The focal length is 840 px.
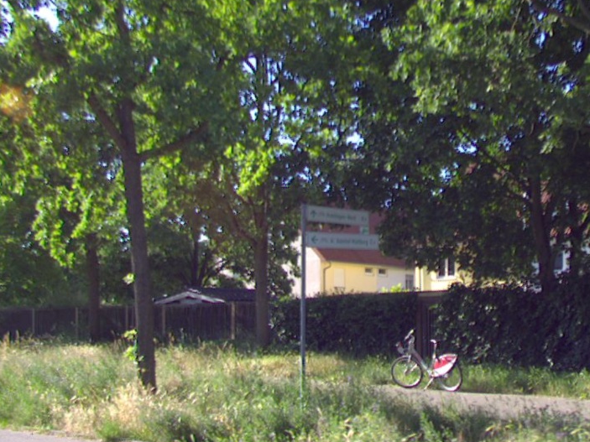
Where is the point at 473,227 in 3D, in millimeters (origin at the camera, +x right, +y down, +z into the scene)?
(3964, 154, 18387)

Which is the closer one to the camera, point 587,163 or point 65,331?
point 587,163

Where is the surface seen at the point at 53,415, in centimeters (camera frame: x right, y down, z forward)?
(-361, 284, 1253)

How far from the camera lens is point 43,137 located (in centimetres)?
1494

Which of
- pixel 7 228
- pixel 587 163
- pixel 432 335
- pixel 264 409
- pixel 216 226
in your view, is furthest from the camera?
pixel 7 228

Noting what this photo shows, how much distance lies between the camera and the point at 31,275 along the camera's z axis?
38.0 m

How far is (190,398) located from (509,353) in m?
11.6

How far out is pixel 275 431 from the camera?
9.46 metres

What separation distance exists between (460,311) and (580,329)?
366 centimetres

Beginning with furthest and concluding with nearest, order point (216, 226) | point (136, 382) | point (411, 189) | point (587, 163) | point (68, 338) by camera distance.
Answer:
point (68, 338), point (216, 226), point (411, 189), point (587, 163), point (136, 382)

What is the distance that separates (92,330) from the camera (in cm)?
3260

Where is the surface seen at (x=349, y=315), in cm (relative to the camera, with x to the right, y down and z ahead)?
(163, 272, 2447)

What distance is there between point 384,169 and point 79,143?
25.5 ft

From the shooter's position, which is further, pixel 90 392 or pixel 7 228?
pixel 7 228

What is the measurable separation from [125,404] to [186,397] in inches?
36.7

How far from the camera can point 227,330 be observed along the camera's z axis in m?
29.1

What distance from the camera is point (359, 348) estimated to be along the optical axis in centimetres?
2414

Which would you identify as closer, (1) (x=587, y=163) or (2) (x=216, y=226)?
(1) (x=587, y=163)

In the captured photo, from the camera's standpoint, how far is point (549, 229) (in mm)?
21473

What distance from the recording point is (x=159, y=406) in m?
11.0

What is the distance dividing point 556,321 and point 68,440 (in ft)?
42.4

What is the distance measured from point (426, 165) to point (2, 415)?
10213 mm

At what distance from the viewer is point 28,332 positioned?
40.9m
